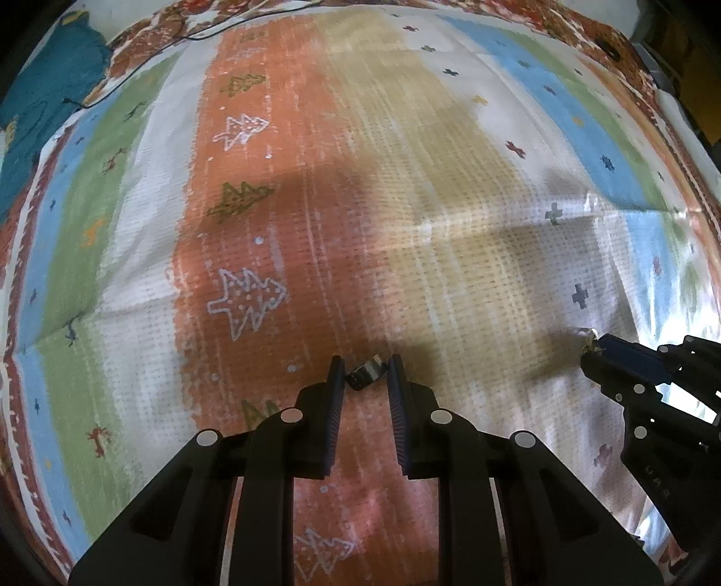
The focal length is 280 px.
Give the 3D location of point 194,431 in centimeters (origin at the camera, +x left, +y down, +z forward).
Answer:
(8.6, 6.8, 10.9)

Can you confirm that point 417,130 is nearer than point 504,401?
No

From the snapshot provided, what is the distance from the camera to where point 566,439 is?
11.6 centimetres

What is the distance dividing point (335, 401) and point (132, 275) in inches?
5.75

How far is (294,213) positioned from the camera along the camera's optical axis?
0.458 feet

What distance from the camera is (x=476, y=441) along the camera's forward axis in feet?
0.199

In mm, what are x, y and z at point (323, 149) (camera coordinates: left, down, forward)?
(26, -93, 155)

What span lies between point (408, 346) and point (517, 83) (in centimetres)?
29.5

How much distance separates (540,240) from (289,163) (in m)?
0.161

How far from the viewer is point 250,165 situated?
5.96 inches

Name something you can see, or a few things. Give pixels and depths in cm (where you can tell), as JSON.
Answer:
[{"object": "thin black cable", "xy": [133, 73]}, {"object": "dark metal ring", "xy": [366, 373]}, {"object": "teal cloth", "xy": [49, 104]}, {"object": "patterned cloth", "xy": [405, 189], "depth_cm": 14.7}]

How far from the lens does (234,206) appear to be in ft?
0.470

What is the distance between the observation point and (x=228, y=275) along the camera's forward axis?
13.1 cm

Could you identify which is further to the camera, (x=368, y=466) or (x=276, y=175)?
(x=276, y=175)

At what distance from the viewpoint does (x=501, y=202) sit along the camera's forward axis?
14.7 centimetres

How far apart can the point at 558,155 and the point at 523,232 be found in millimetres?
102

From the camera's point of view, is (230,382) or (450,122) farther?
(450,122)

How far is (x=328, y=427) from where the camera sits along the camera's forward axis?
0.238 ft
